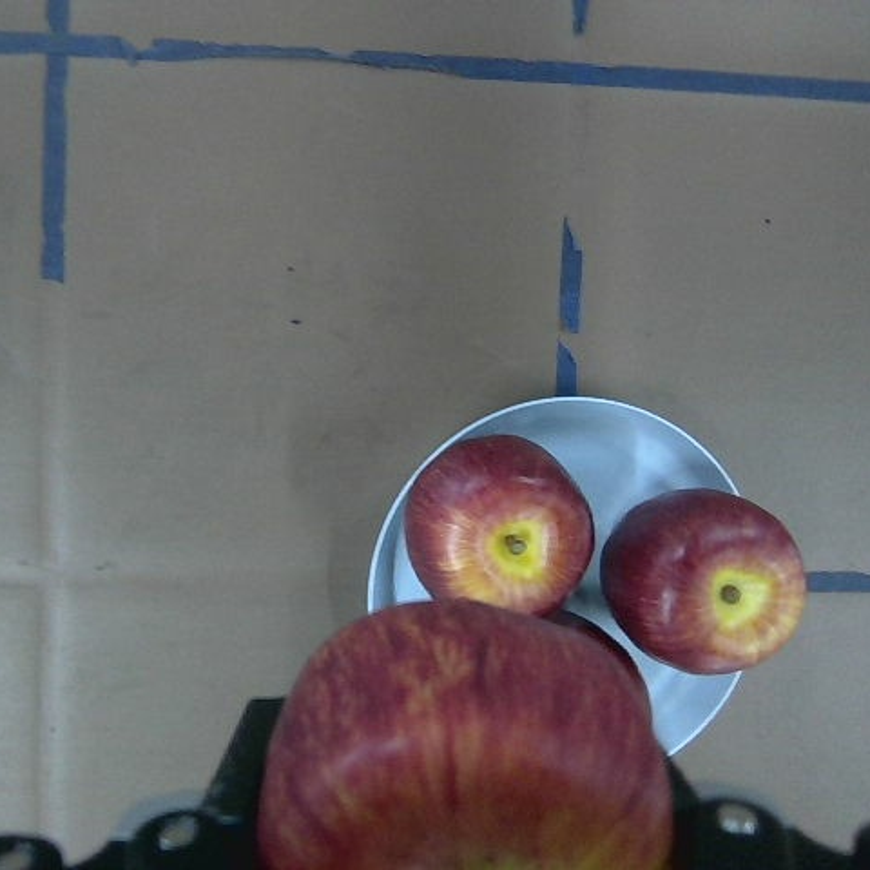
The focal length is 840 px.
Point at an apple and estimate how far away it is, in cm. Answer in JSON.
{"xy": [454, 733], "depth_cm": 11.2}
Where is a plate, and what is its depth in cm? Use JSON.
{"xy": [624, 454], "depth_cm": 39.3}
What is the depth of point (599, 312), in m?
0.393
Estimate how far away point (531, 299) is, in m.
0.390
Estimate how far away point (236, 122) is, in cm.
37.5
